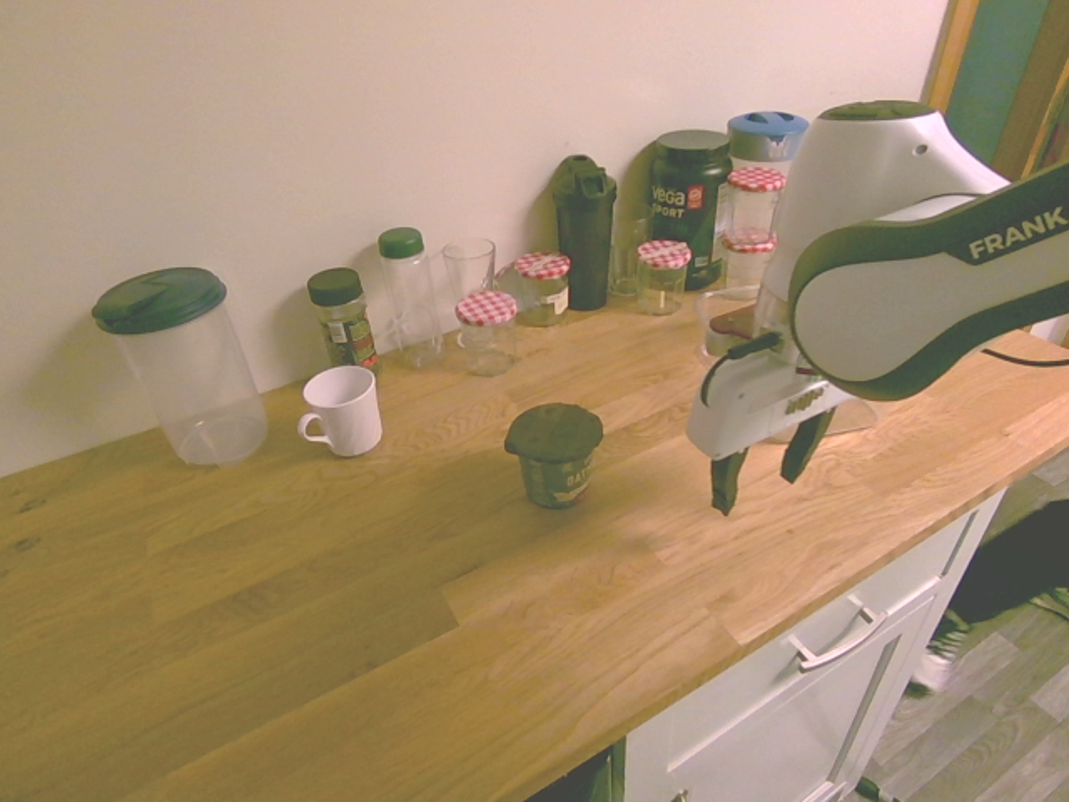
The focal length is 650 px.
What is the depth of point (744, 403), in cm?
49.8
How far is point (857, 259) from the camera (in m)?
0.341
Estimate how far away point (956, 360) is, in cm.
32.8
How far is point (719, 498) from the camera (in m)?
0.612
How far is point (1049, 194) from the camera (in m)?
0.276
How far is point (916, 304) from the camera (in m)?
0.324
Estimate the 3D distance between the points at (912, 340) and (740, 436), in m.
0.202
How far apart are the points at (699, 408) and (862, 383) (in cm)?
16.3
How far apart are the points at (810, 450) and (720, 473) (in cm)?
9.8
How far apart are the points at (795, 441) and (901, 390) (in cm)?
28.0
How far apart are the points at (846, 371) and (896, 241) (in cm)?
7.4
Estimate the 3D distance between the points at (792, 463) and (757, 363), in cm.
18.4
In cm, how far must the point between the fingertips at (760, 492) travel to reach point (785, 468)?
4.1
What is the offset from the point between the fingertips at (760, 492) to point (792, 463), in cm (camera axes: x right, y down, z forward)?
3.3, -2.7, 0.7
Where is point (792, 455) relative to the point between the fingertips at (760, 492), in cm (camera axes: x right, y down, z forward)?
3.2, -3.5, 0.4
